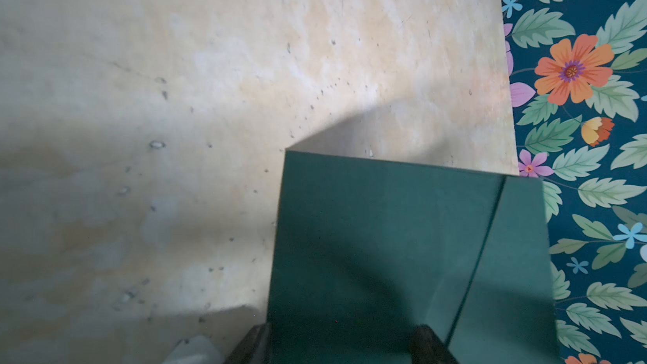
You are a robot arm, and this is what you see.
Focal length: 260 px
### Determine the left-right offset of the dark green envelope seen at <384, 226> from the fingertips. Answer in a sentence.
The left/right gap between the gripper fingers and the dark green envelope seen at <384, 226> measures 14 millimetres right.

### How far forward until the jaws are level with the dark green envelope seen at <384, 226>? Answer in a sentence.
Projected onto the approach axis, the distance from the fingertips to the dark green envelope seen at <384, 226> comes to 19 millimetres.

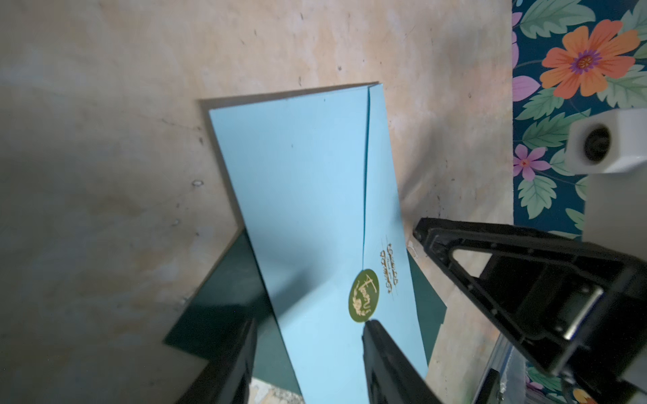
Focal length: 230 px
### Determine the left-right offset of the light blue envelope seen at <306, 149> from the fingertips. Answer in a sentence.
The left/right gap between the gripper fingers and the light blue envelope seen at <306, 149> measures 3 millimetres left.

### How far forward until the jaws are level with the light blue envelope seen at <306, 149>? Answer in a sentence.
Projected onto the approach axis, the distance from the fingertips to the light blue envelope seen at <306, 149> comes to 44 millimetres.

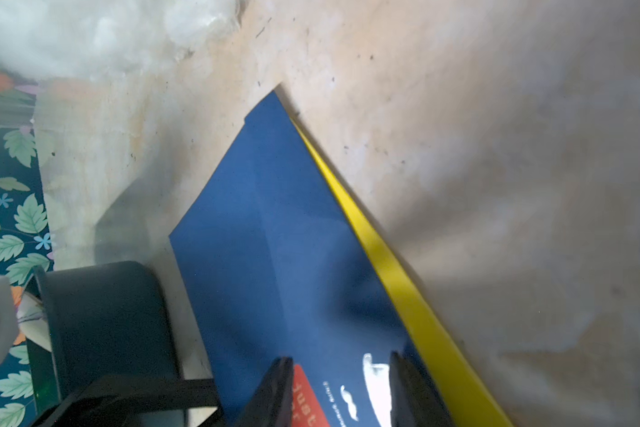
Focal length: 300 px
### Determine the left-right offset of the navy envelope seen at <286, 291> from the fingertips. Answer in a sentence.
The left/right gap between the gripper fingers and the navy envelope seen at <286, 291> measures 19 millimetres left.

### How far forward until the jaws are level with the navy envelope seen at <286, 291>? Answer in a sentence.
Projected onto the approach axis, the distance from the fingertips to the navy envelope seen at <286, 291> comes to 34 millimetres.

